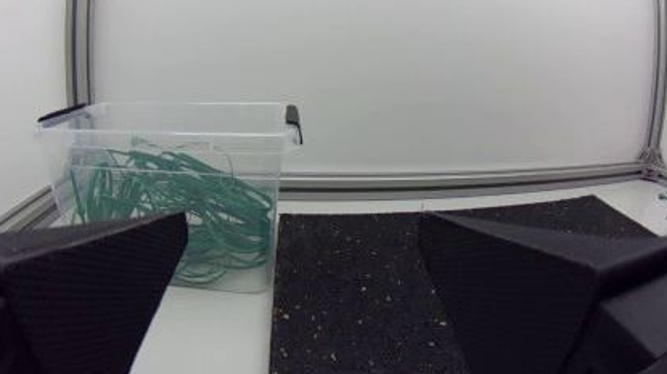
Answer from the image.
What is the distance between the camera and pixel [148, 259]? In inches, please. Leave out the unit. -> 3.2
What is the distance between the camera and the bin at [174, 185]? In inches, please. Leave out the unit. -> 12.0
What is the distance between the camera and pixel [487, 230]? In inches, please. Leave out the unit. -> 3.1
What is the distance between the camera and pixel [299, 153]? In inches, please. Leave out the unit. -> 25.1
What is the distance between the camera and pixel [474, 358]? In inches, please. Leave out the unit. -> 3.0
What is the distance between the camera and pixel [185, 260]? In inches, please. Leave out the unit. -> 13.5
